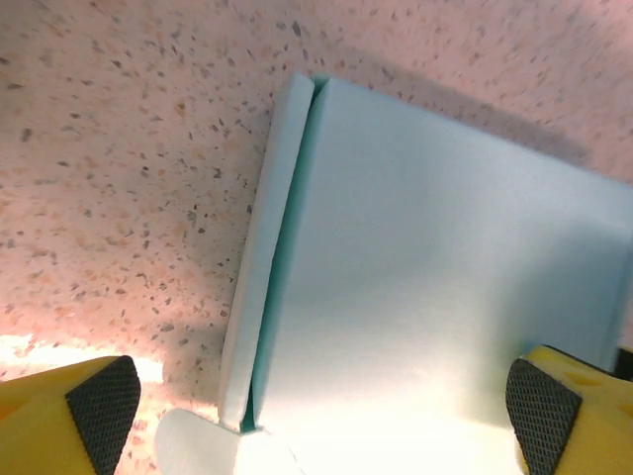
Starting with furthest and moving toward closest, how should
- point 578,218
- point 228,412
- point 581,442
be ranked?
point 578,218
point 228,412
point 581,442

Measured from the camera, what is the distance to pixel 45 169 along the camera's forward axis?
0.399ft

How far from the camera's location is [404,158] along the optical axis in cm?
12.1

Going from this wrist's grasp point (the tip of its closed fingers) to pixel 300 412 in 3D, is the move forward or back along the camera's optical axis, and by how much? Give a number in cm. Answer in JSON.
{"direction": "forward", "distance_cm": 2.4}

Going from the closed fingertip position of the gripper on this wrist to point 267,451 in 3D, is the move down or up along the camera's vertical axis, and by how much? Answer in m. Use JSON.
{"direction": "down", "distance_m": 0.030}

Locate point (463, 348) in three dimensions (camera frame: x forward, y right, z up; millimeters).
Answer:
(133, 51, -39)

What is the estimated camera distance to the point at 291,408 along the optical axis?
116 mm

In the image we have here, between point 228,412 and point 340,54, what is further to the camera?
point 340,54

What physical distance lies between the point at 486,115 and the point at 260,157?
0.105 m

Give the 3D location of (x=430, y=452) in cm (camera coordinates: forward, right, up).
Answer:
(13.5, 4.0, -7.6)

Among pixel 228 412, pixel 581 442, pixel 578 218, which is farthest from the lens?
pixel 578 218

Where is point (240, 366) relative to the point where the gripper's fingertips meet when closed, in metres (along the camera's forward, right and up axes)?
(0.018, -0.023, -0.003)

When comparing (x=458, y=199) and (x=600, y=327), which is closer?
(x=458, y=199)

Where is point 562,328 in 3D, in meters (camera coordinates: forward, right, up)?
(0.147, 0.094, -0.035)

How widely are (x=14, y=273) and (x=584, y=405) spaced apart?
0.156 metres

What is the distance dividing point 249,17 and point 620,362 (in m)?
0.206

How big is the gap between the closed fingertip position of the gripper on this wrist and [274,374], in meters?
0.025

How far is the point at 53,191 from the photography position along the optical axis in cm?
12.3

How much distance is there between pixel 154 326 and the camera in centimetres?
13.8

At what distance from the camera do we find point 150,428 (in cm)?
14.2

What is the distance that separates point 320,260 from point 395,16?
107mm

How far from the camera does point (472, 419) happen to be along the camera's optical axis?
0.453 feet

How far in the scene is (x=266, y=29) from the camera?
5.43 inches

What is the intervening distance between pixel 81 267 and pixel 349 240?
0.296ft

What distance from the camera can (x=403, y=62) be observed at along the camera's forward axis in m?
0.157

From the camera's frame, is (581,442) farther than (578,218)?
No

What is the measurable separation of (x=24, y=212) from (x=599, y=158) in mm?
256
